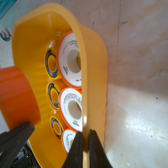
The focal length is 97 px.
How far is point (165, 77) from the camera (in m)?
0.096
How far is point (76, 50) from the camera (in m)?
0.137
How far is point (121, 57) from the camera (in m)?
0.118
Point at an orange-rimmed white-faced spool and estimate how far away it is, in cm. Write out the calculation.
Position in the image: (11, 97)
Endpoints: (0, 68), (26, 121)
Size in pixels = sqrt((26 - 0)^2 + (121 - 68)^2) = 59 px
Actual size ≈ 5.5 cm
Depth = focal length * actual size / size in pixels = 97 * 5.5 / 59 = 9.0 cm
